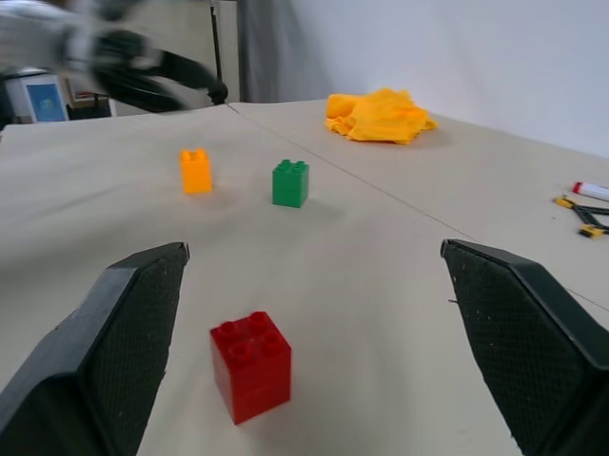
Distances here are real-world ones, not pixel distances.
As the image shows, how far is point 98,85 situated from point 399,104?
0.472 m

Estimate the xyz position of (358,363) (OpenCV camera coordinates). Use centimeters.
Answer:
(3.3, 7.7, 20.9)

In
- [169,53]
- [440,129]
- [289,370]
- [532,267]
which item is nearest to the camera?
[532,267]

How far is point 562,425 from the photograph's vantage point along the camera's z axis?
6.1 cm

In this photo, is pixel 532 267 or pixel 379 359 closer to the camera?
pixel 532 267

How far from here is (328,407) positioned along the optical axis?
18.6cm

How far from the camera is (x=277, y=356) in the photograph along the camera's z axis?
0.561ft

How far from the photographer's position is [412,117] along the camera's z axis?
0.623 meters

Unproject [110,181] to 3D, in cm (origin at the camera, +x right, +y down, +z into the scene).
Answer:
(-21.7, -5.1, 43.2)

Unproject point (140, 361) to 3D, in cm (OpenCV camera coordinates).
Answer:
(-3.1, 2.6, 7.2)

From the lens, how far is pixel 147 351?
0.075m

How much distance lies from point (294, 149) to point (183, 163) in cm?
20.3

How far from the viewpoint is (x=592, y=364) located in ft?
0.185

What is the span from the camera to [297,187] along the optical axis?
376 mm

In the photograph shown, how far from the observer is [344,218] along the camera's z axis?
370 mm

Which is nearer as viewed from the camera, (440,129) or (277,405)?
(277,405)

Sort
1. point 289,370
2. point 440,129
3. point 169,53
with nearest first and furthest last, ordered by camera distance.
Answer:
point 289,370 < point 169,53 < point 440,129

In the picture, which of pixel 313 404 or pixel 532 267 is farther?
pixel 313 404

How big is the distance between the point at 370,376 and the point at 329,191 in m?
0.254

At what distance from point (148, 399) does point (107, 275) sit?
0.087 ft

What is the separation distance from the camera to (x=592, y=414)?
2.26 inches

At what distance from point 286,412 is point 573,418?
14.7cm

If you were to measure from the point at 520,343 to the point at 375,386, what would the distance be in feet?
0.459
